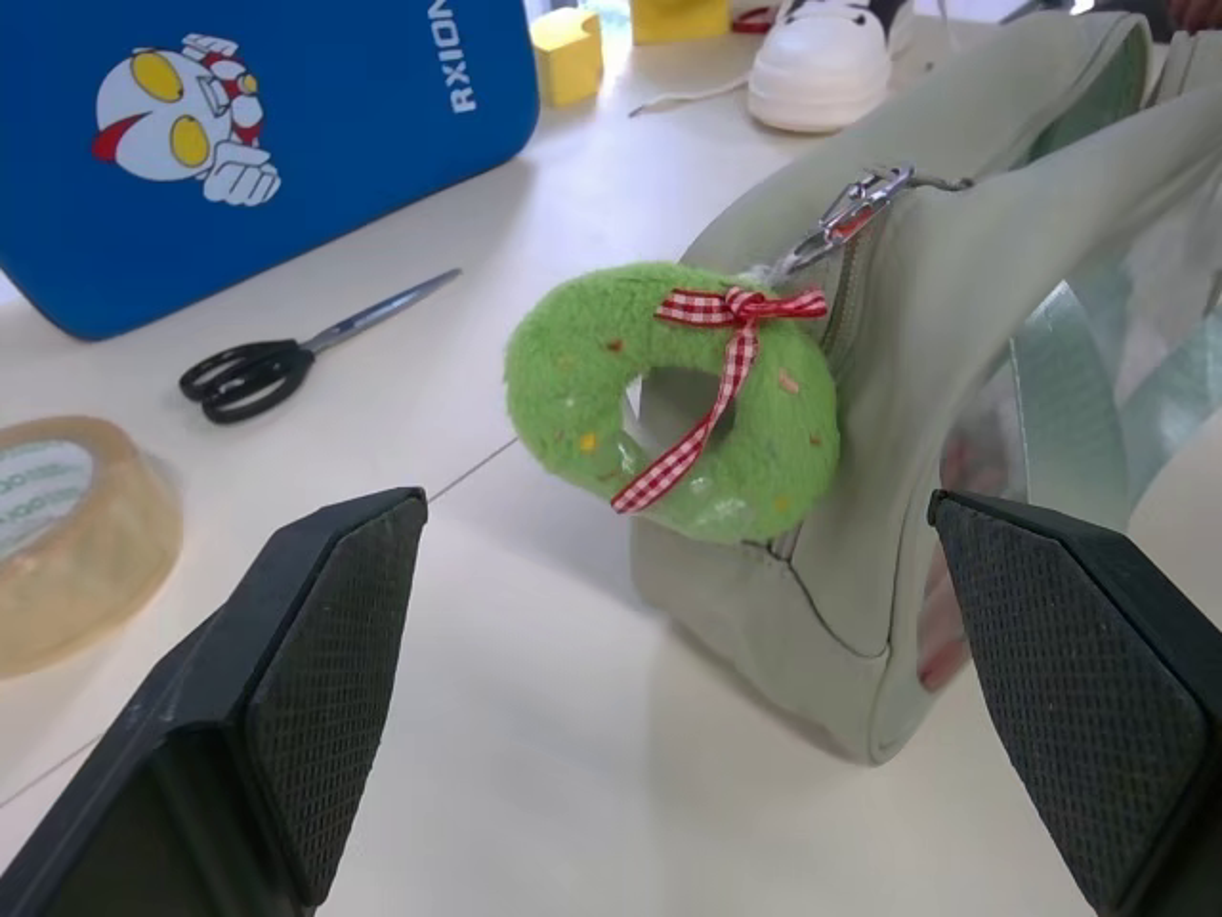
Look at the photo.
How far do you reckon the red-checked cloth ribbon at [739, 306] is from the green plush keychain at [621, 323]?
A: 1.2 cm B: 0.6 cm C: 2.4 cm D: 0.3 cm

C: 2.4 cm

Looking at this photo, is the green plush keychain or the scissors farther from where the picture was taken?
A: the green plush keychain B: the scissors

B: the scissors

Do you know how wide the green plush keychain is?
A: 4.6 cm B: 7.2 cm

B: 7.2 cm

